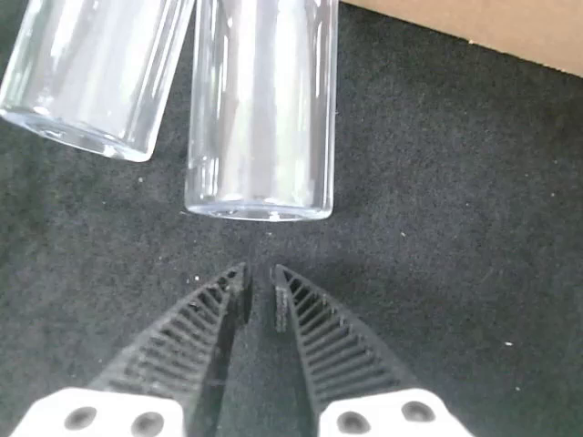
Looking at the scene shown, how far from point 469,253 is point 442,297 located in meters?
0.016

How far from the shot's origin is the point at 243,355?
5.19 inches

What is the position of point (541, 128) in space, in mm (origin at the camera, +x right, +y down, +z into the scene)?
(82, -27, 134)

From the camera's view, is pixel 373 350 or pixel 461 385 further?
pixel 461 385

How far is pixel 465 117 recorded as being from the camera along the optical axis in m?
0.135

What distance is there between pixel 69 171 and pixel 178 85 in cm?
4.6

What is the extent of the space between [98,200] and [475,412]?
137 millimetres

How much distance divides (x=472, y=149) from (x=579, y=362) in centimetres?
7.5

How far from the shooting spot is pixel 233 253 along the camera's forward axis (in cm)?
13.4

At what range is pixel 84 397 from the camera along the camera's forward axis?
0.077 metres

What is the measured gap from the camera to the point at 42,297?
0.444ft

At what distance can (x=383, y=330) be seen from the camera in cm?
13.2

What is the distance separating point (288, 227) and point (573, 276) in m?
0.091

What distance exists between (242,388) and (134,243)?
0.058 m

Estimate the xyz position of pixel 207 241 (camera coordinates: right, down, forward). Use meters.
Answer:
(-0.025, 0.009, 0.134)

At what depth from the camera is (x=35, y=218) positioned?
13.7 cm

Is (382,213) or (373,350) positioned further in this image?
(382,213)

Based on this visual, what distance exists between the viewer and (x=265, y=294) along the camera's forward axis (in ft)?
0.437

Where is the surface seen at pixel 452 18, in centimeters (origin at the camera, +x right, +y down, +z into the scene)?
(5.2, -6.1, 13.0)

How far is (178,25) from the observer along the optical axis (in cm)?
13.2
